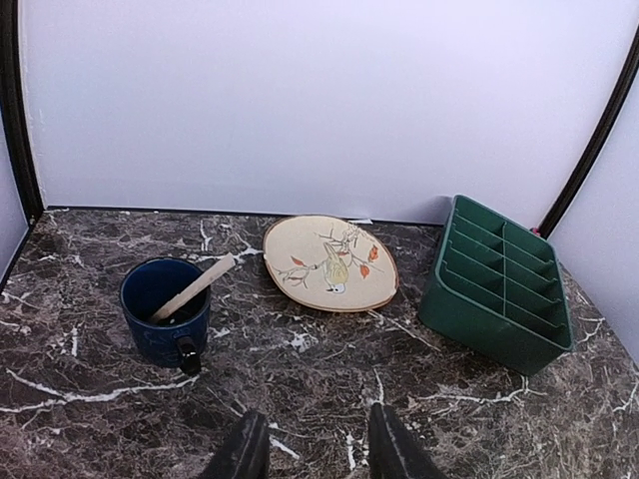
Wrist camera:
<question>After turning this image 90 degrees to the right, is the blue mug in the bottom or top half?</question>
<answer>top</answer>
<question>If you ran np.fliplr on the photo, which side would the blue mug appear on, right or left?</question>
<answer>right</answer>
